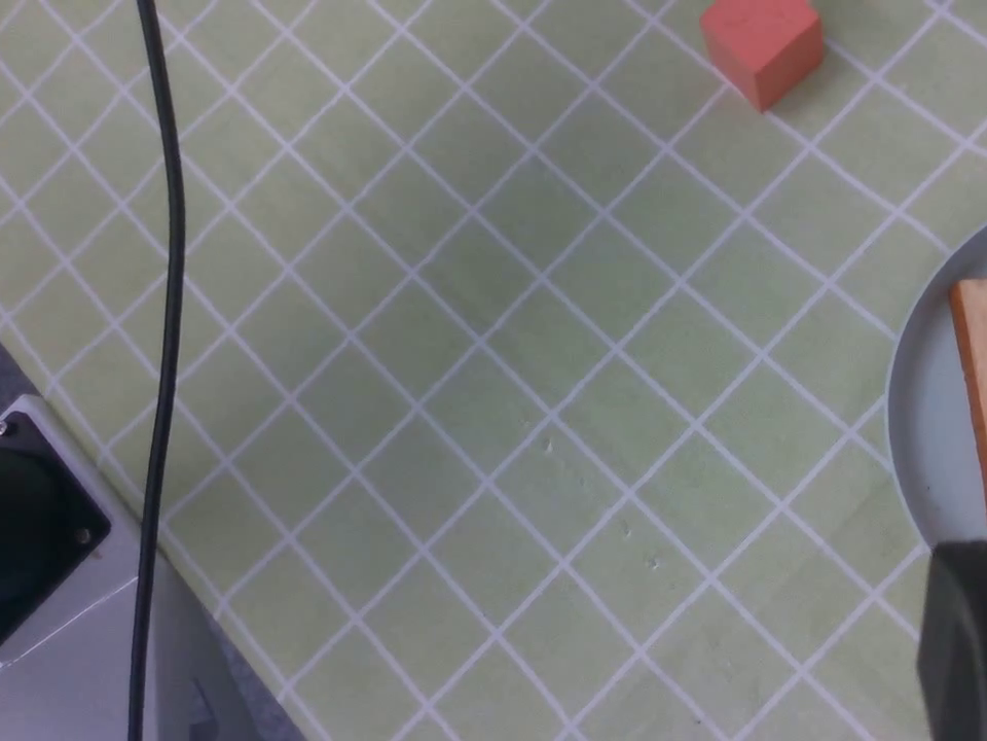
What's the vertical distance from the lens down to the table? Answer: roughly 37.6 cm
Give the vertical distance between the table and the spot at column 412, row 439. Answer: roughly 0.0 cm
